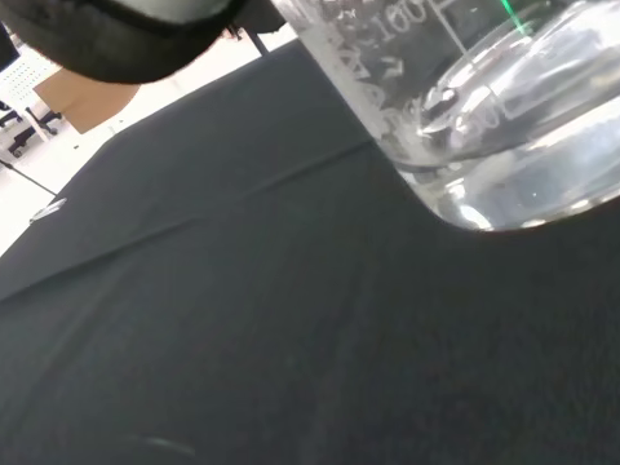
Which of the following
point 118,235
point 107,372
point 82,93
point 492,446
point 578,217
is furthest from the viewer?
point 82,93

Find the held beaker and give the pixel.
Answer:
[526,62]

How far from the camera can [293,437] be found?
0.309m

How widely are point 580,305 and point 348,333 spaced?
0.105 m

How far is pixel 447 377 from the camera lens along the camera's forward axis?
11.25 inches

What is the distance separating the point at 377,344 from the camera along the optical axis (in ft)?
1.069

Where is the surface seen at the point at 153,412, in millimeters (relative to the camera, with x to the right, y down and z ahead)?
(-76, 87, 387)

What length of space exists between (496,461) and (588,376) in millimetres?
40

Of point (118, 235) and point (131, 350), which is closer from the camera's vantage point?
point (131, 350)

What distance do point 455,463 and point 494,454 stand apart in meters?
0.013

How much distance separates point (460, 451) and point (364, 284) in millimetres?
124

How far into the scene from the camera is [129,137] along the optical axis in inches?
36.78

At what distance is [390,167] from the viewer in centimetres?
45.5

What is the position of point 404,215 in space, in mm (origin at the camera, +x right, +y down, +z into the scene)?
(48, -9, 400)

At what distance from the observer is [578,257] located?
0.298 metres

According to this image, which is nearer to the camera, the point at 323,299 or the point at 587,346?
the point at 587,346

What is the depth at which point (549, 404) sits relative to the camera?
250 millimetres

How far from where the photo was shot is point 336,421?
301 millimetres
